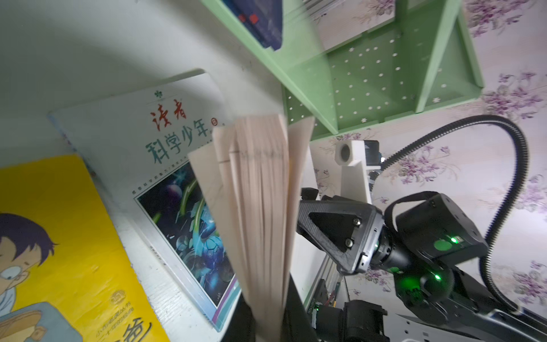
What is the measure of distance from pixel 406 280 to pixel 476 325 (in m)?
0.088

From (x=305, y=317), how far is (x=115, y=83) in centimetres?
23.5

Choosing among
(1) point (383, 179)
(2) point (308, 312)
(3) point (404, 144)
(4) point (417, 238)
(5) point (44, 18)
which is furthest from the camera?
(1) point (383, 179)

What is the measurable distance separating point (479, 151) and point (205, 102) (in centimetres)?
69.4

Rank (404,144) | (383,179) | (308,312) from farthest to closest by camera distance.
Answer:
(383,179) → (404,144) → (308,312)

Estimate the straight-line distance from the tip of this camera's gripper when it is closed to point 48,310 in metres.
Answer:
0.146

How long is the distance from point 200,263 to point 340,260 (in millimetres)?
157

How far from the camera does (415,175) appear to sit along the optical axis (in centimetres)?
58.7

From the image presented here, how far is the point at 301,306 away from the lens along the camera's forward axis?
2.71 inches

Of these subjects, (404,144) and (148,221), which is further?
(404,144)

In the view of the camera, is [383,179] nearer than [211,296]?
No

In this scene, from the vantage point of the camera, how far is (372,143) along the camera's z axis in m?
0.246

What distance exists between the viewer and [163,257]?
0.633ft

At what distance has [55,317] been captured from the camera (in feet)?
0.403

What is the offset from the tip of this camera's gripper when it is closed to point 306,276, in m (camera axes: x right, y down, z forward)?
(0.089, 0.194, 0.373)

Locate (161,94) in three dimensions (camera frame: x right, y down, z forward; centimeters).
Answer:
(-12.2, -7.8, 21.6)

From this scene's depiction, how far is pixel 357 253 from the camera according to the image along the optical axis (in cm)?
18.1

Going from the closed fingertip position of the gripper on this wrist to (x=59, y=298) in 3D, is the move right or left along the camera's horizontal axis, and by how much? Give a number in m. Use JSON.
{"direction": "left", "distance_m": 0.137}

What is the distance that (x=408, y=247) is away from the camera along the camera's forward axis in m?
0.239

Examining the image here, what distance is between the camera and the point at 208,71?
0.291 metres

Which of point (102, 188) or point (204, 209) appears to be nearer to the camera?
point (102, 188)

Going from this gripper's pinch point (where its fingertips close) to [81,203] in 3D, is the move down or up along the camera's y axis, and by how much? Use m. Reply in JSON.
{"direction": "up", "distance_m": 0.027}

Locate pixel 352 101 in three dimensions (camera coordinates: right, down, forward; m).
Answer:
(0.187, -0.142, 0.433)

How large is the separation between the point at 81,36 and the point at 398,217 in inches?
15.11

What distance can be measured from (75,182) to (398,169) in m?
0.719

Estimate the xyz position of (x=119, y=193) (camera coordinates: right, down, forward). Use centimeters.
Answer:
(-13.3, 2.1, 17.0)

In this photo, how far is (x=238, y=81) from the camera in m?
0.355
